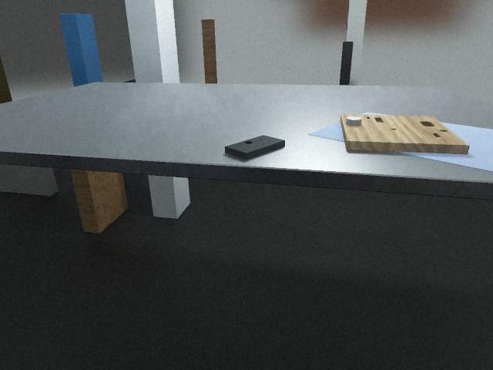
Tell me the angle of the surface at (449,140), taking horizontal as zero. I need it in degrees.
0
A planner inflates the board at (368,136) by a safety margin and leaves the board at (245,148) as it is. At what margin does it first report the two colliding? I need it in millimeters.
110
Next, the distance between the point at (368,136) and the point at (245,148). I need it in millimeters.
232
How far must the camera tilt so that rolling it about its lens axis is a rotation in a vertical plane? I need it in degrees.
23
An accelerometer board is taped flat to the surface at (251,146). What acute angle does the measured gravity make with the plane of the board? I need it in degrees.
89
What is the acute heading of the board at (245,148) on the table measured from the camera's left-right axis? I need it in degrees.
45
